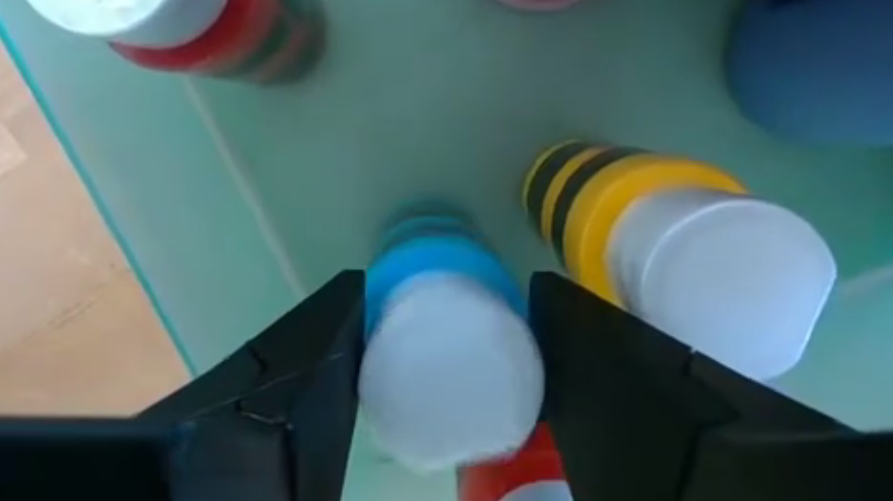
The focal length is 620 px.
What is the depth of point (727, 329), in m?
0.086
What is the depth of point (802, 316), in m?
0.085
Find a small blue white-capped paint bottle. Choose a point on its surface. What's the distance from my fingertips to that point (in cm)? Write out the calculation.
Where the fingertips would meet: at (445, 298), depth: about 11.0 cm
Small blue white-capped paint bottle: at (452, 366), depth: about 8.5 cm
Ahead = object depth - fingertip depth = 8.5 - 11.0 = -2.5 cm
Right of the fingertips: about -0.1 cm
Down from the fingertips: about 0.5 cm
Distance = sqrt(ahead^2 + right^2 + down^2) = sqrt((-2.5)^2 + (-0.1)^2 + 0.5^2) = 2.6 cm
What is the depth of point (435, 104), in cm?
18.5
